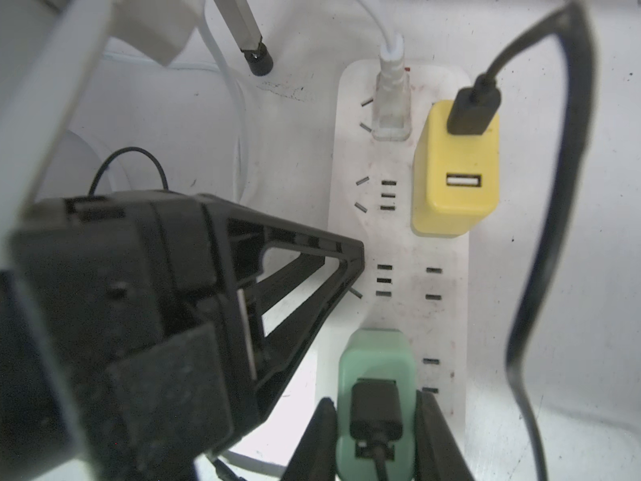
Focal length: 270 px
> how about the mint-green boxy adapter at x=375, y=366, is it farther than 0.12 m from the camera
No.
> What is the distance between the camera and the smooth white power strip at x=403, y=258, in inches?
5.6 in.
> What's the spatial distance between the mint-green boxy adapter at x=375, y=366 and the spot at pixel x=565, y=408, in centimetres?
15.0 cm.
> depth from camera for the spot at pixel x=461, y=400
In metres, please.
0.129 m.
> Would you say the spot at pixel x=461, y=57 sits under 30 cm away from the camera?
Yes.
